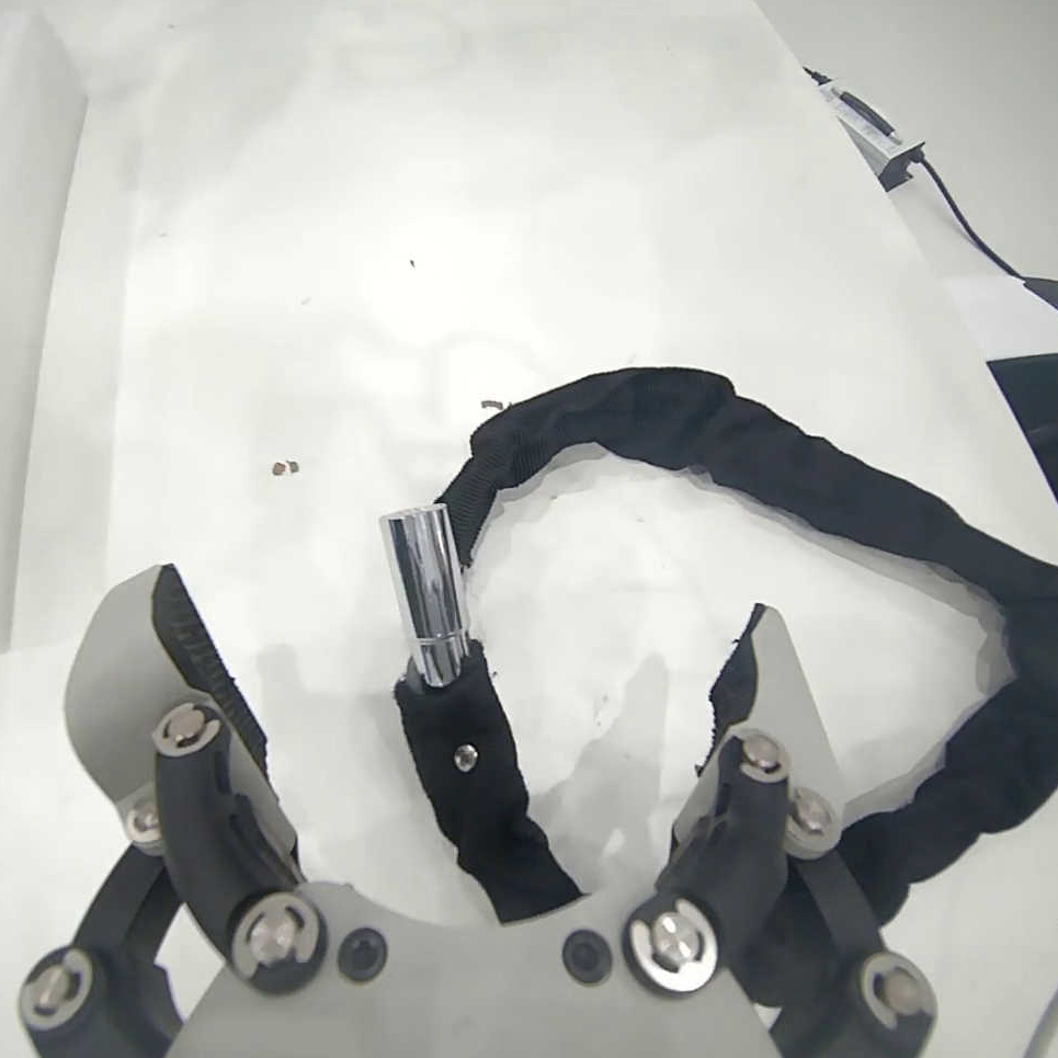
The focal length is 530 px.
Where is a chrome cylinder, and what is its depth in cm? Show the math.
Position in the image: (418, 538)
Opposite edges: (412, 508), (447, 684)
Apparent size = √((447 - 412)² + (684 - 508)²) = 179 px
True size ≈ 4.7 cm
Distance from the camera = focal length × true size / apparent size = 530 × 4.7 / 179 = 13.9 cm
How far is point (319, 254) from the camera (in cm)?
21.6
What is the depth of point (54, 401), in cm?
19.4
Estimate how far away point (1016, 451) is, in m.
0.194
